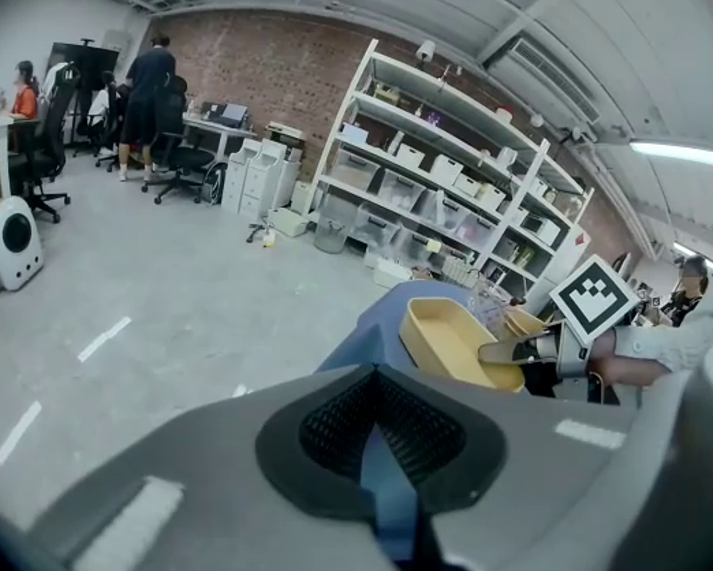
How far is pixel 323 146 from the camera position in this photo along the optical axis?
214.7 cm

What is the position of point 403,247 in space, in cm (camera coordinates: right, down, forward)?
(47.2, -37.6, 201.1)

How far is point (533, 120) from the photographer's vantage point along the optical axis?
1.268 meters

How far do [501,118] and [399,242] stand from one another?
1.656 m

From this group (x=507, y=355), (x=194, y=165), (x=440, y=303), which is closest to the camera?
(x=507, y=355)

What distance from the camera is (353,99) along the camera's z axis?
1.458 metres

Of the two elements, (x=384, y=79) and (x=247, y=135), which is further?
(x=247, y=135)

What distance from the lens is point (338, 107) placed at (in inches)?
74.93

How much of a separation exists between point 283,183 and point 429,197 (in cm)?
152.0

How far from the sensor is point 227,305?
99.5 cm

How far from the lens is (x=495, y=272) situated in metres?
2.218

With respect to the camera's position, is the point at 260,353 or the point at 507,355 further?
the point at 260,353

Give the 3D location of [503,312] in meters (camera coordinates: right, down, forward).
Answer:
(0.250, 0.051, 0.307)

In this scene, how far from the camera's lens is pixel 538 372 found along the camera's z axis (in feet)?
0.607

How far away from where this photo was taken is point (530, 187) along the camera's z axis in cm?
158.4

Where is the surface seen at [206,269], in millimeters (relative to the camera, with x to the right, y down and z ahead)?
(-905, -79, 1115)

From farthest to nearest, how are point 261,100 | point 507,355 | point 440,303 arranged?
point 261,100, point 440,303, point 507,355

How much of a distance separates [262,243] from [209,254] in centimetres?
43.7

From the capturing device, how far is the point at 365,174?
1.762 metres

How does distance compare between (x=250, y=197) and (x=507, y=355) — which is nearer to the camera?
(x=507, y=355)

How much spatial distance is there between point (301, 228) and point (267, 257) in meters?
0.578

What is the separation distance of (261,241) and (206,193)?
871mm

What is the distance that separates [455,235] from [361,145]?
1.267 metres
